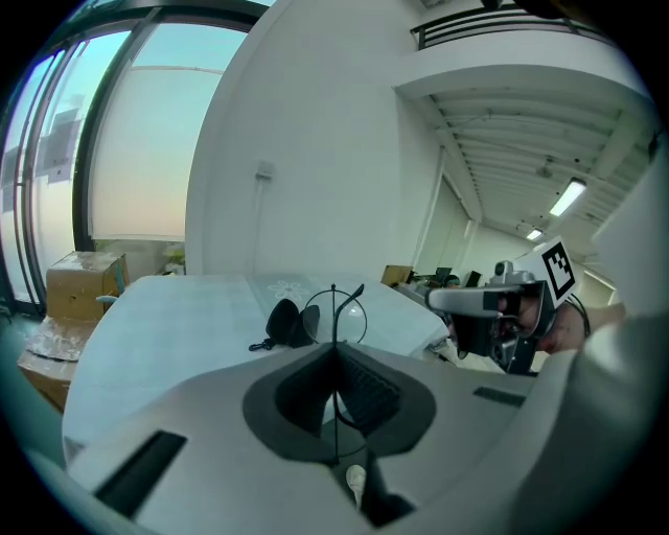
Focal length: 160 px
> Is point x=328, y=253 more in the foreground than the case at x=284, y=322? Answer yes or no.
no
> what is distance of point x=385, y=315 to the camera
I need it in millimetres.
577 mm
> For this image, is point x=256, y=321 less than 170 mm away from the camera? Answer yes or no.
no
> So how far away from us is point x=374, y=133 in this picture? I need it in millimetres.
965 mm
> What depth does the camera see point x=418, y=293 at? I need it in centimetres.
174.7 cm
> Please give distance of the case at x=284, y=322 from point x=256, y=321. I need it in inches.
3.2 in
